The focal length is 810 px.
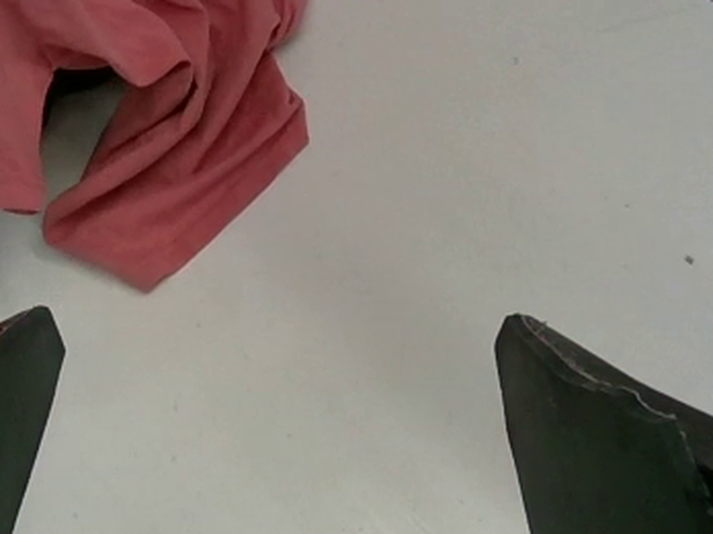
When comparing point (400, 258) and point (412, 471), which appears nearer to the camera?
point (412, 471)

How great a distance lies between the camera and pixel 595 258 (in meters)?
0.561

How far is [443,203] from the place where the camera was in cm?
58.0

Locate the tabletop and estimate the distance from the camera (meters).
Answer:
(269,250), 0.560 meters

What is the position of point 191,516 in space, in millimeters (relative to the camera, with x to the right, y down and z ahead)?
(-98, 148, 475)

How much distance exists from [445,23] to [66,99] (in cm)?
31.3

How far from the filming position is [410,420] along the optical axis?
50.5 centimetres

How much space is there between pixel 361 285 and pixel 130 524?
0.211m

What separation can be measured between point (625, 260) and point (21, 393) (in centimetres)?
49.2

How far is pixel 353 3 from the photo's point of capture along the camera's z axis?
674mm

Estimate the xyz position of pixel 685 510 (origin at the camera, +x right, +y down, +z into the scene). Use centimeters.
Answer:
(3.3, 2.4, 8.2)

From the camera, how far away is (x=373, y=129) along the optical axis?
2.004ft

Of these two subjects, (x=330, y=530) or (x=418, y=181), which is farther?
(x=418, y=181)

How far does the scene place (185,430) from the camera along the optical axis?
499 millimetres

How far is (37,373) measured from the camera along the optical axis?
5.46 inches

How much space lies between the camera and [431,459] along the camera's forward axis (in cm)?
49.4

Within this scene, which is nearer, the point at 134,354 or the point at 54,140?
the point at 134,354

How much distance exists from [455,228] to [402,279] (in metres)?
0.056
